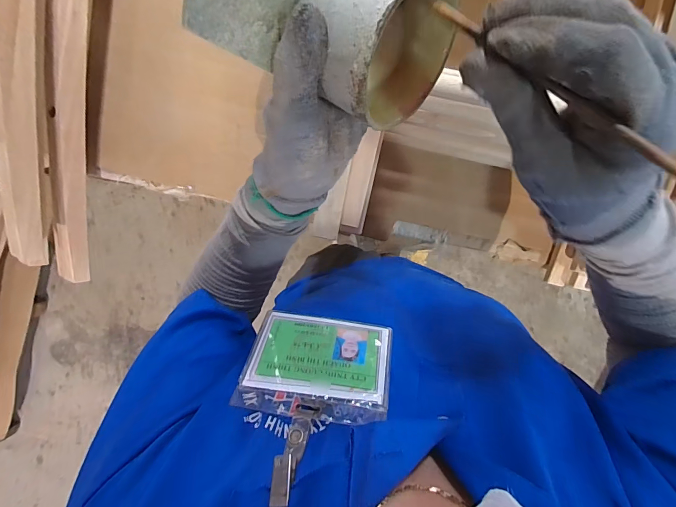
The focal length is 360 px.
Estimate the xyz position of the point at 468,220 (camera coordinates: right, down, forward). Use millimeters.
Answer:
(238, -60, 666)

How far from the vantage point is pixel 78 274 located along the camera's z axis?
0.680 metres

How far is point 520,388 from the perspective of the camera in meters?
0.260

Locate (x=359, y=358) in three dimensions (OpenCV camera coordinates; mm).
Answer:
(16, 75, 261)

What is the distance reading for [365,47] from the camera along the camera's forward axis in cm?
17.0

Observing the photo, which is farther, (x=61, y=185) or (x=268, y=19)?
(x=61, y=185)

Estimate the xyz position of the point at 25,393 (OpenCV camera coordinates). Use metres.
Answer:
(-1.288, 0.576, 1.501)

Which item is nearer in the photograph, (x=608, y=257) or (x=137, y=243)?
(x=608, y=257)

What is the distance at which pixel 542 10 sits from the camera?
14.4 centimetres

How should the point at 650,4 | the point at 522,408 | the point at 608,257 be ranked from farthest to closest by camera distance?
the point at 650,4 > the point at 522,408 > the point at 608,257

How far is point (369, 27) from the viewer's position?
167 millimetres

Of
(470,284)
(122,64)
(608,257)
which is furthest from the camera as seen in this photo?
(470,284)

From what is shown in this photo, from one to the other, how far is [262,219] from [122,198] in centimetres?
140.4

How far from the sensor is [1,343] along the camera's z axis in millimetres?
1379

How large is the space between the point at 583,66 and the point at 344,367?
210 mm

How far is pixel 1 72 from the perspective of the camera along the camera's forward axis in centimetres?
48.4

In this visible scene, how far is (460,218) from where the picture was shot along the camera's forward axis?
668mm

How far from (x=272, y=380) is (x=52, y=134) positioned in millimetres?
625

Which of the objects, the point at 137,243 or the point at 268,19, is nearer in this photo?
the point at 268,19

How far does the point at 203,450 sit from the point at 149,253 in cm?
144.8

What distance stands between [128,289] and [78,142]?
1006mm

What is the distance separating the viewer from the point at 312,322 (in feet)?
0.937

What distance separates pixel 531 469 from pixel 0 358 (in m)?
1.848
